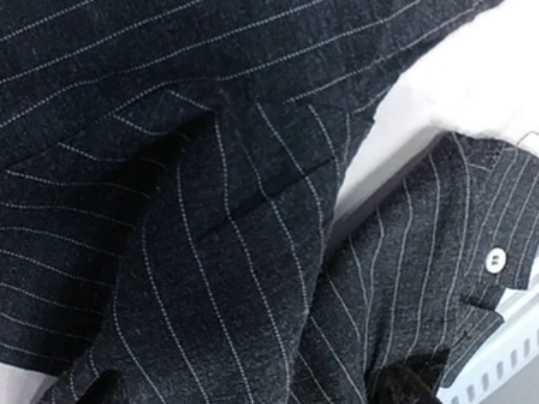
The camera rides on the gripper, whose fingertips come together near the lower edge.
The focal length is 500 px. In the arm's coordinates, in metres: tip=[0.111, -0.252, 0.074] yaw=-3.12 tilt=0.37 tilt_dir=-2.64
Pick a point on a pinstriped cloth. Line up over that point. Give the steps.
Pinstriped cloth: pixel (103, 38)
Where the gripper would land: (225, 333)
Error right in the image ≈ -0.019 m
Error up in the image ≈ 0.067 m
Image right, in the arm's axes = (cos(yaw), sin(yaw)) = (cos(-3.12), sin(-3.12)) = (-1.000, -0.022)
Image up, in the arm's axes = (-sin(yaw), cos(yaw)) = (0.022, -1.000)
Move = error right × image right + error up × image up = -0.019 × (-1.000, -0.022) + 0.067 × (0.022, -1.000) = (0.020, -0.067) m
New position = tip + move = (0.111, -0.252) + (0.020, -0.067) = (0.131, -0.319) m
Distance to move = √(0.020² + (-0.067)²) = 0.070 m
Lined up already (within 0.02 m)? 0.070 ≥ 0.02, so no
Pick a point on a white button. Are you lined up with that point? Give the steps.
White button: pixel (497, 257)
Where the gripper would land: (225, 333)
Error right in the image ≈ 0.134 m
Error up in the image ≈ -0.031 m (measured parallel to the ground, though from here the point appears above the landing spot)
Image right, in the arm's axes = (cos(yaw), sin(yaw)) = (cos(-3.12), sin(-3.12)) = (-1.000, -0.022)
Image up, in the arm's axes = (-sin(yaw), cos(yaw)) = (0.022, -1.000)
Move = error right × image right + error up × image up = 0.134 × (-1.000, -0.022) + (-0.031) × (0.022, -1.000) = (-0.135, 0.028) m
New position = tip + move = (0.111, -0.252) + (-0.135, 0.028) = (-0.024, -0.224) m
Distance to move = √((-0.135)² + 0.028²) = 0.138 m
Lined up (within 0.02 m)? 0.138 ≥ 0.02, so no
